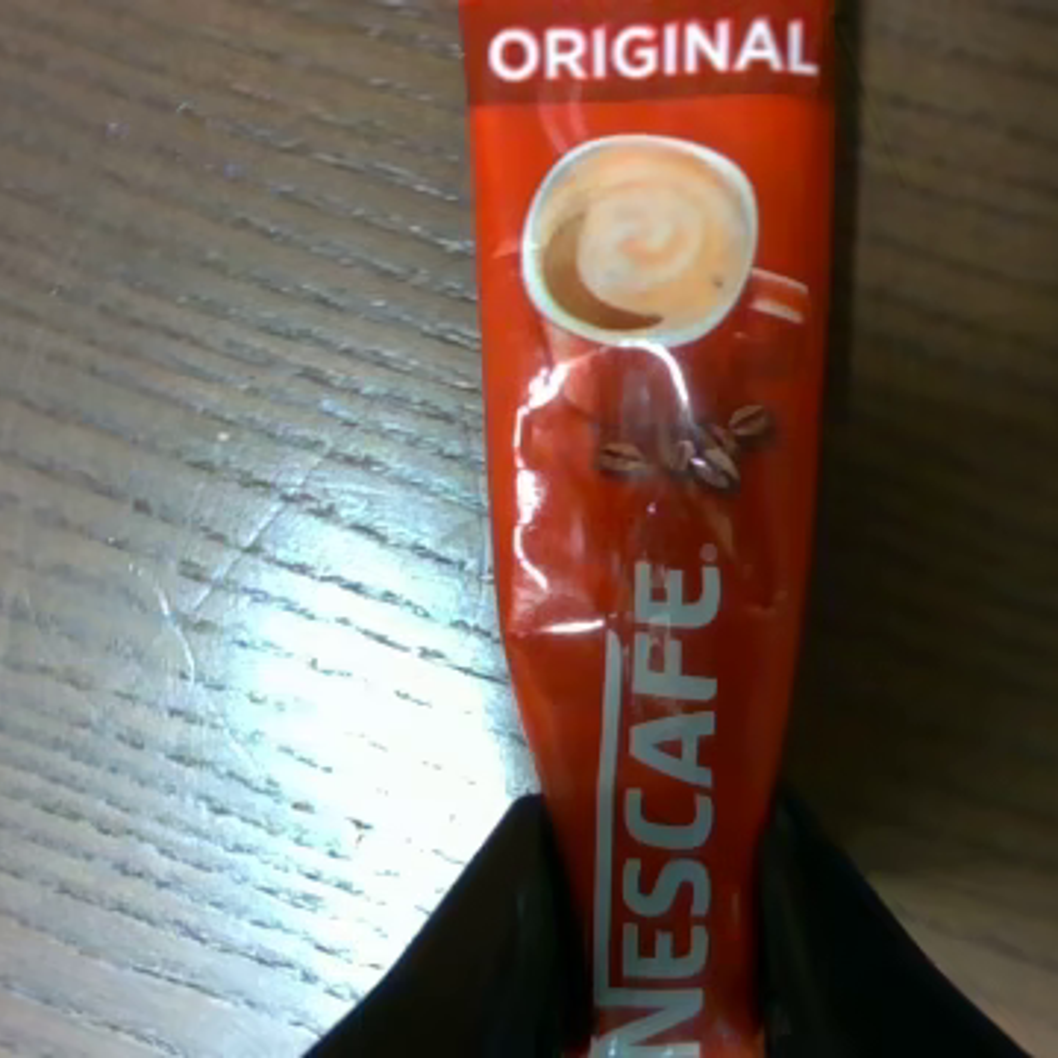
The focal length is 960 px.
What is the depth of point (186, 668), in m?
0.098
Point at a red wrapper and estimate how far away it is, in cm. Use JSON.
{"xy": [650, 101], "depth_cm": 7.4}
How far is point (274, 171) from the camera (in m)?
0.087
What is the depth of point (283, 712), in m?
0.098
